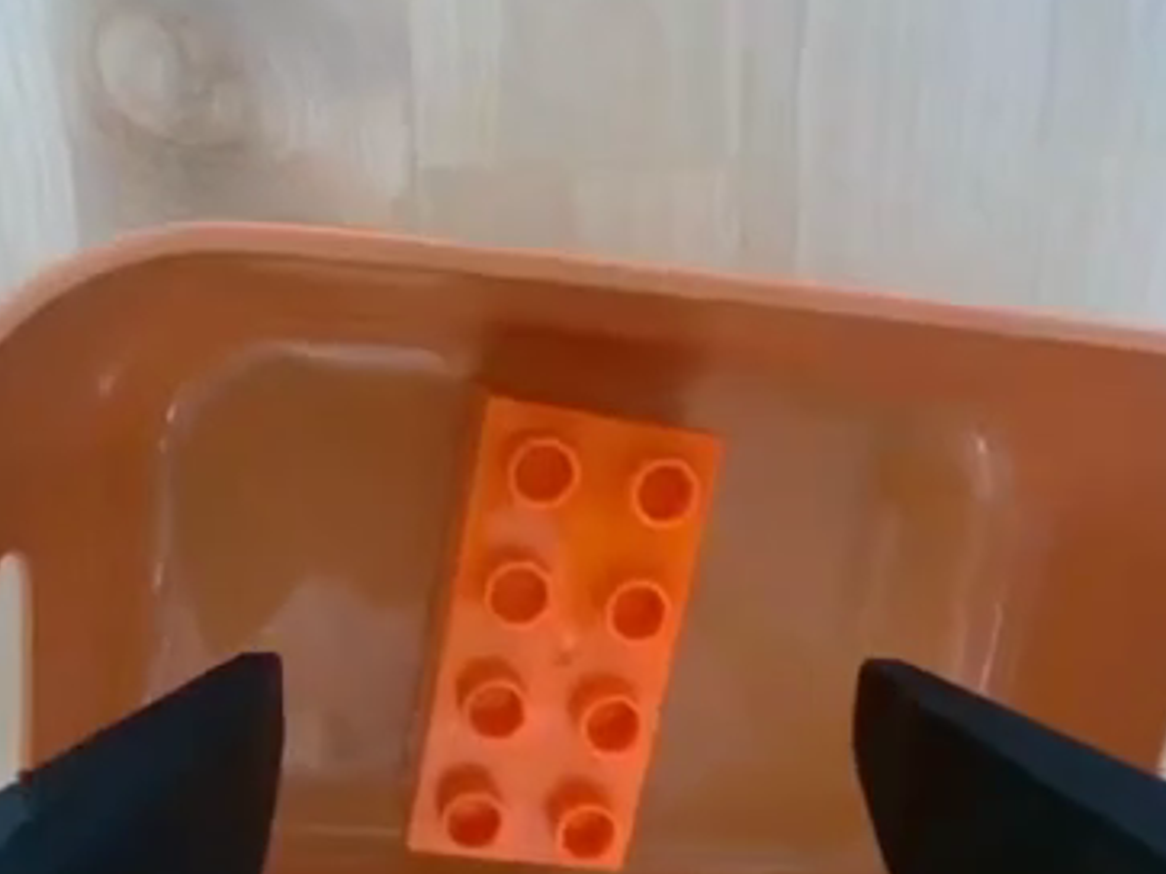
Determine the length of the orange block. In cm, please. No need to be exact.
6
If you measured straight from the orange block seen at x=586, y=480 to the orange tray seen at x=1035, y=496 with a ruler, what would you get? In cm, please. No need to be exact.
8
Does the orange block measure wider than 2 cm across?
Yes.
